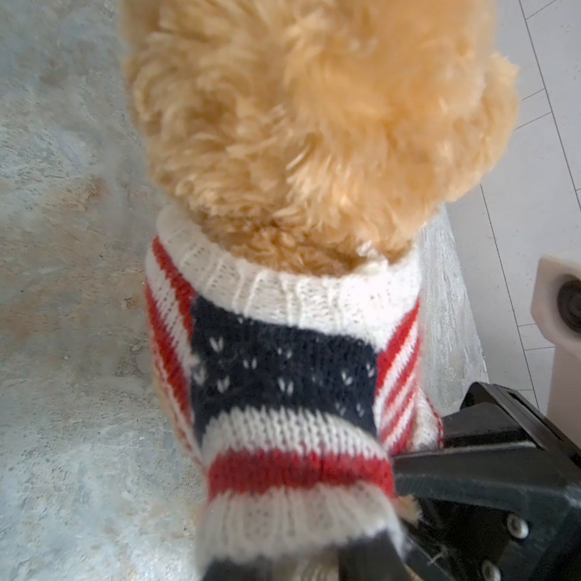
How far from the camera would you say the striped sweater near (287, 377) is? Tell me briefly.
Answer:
About 77 mm from the camera.
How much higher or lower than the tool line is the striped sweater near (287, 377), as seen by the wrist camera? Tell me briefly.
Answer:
Go 36 mm up.
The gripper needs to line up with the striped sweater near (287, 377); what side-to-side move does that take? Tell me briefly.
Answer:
Probably 3 mm to the left.
